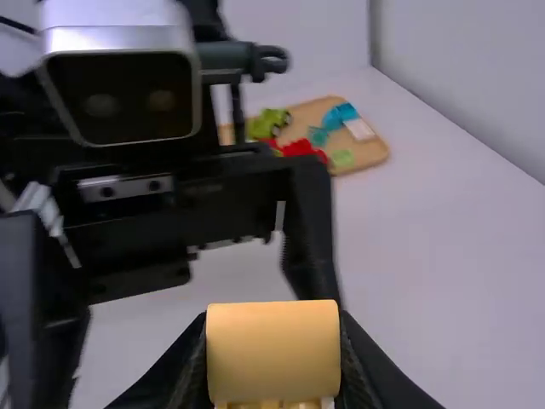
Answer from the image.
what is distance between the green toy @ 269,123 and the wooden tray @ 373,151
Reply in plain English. Around 0.204 m.
